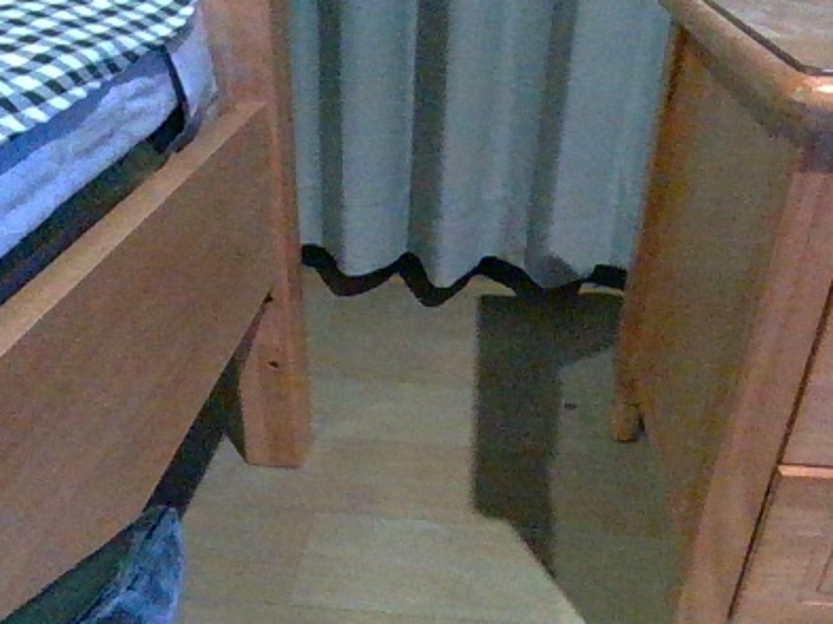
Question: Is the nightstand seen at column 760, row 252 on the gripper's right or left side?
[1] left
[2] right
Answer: 2

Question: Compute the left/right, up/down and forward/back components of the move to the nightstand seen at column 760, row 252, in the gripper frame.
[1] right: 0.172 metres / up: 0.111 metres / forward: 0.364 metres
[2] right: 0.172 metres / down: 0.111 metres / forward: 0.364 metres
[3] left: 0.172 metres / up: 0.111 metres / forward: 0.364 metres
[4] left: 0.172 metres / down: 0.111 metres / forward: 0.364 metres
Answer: 2

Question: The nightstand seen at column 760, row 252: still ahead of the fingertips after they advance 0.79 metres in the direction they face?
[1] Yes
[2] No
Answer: 2

